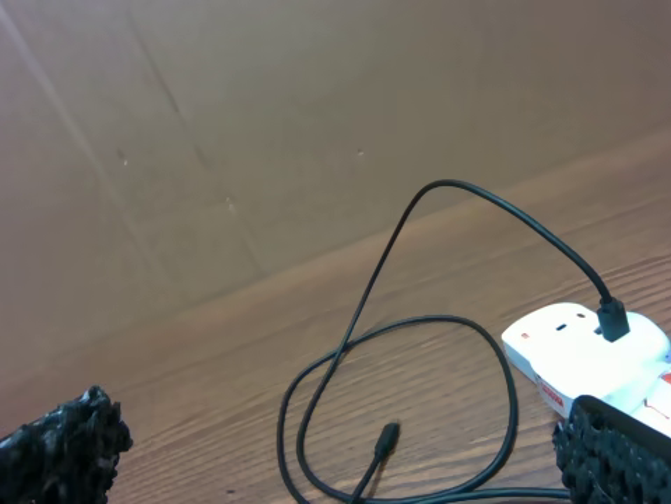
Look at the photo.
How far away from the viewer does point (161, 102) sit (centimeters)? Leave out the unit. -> 57.1
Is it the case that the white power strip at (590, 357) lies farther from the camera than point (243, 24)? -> no
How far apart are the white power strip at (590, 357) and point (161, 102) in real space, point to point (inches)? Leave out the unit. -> 21.4
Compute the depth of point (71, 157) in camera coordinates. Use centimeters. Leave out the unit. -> 60.2
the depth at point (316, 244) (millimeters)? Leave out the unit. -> 642
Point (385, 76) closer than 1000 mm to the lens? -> yes
